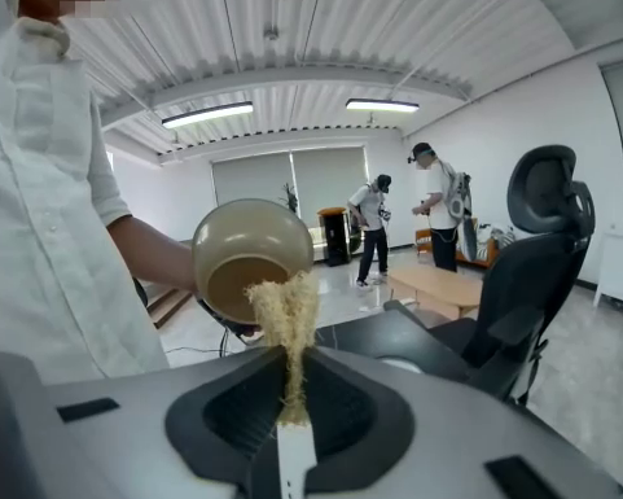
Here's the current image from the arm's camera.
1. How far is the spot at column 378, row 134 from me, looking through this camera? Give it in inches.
156.3 inches
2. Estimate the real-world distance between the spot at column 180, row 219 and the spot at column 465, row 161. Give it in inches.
219.7 inches
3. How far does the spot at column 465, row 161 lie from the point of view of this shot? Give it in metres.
2.804 metres
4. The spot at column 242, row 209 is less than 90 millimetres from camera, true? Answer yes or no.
no
